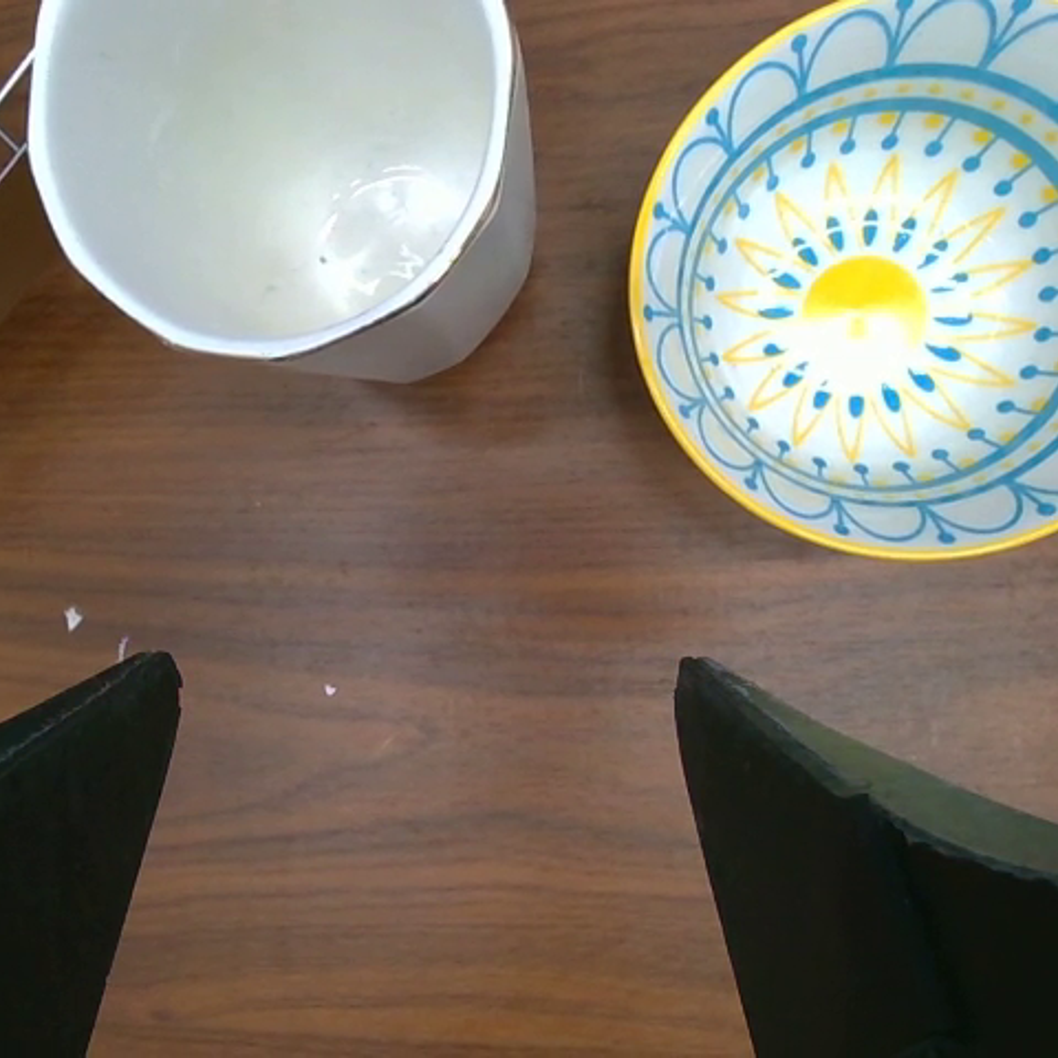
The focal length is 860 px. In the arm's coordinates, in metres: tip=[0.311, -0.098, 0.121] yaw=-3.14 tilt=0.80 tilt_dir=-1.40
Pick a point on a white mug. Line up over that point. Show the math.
White mug: at (289, 181)
Spot straight below the gripper: (501, 598)
Offset right in the image ≈ -0.053 m
Offset up in the image ≈ 0.112 m
Image right, in the arm's axes = (cos(yaw), sin(yaw)) = (cos(-3.14), sin(-3.14)) = (-1.000, -0.002)
Image up, in the arm's axes = (-sin(yaw), cos(yaw)) = (0.002, -1.000)
Move = offset right × image right + offset up × image up = -0.053 × (-1.000, -0.002) + 0.112 × (0.002, -1.000) = (0.053, -0.112) m
New position = tip + move = (0.311, -0.098) + (0.053, -0.112) = (0.364, -0.210) m
Length of the move = √(0.053² + (-0.112)²) = 0.124 m
Lined up before moving (within 0.02 m)? 0.124 ≥ 0.02, so no
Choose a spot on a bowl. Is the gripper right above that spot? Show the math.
Bowl: at (895, 265)
Spot straight below the gripper: (501, 598)
Offset right in the image ≈ 0.103 m
Offset up in the image ≈ 0.092 m
Image right, in the arm's axes = (cos(yaw), sin(yaw)) = (cos(-3.14), sin(-3.14)) = (-1.000, -0.002)
Image up, in the arm's axes = (-sin(yaw), cos(yaw)) = (0.002, -1.000)
Move = offset right × image right + offset up × image up = 0.103 × (-1.000, -0.002) + 0.092 × (0.002, -1.000) = (-0.103, -0.092) m
New position = tip + move = (0.311, -0.098) + (-0.103, -0.092) = (0.208, -0.190) m
Length of the move = √((-0.103)² + (-0.092)²) = 0.138 m
Lined up (within 0.02 m)? 0.138 ≥ 0.02, so no
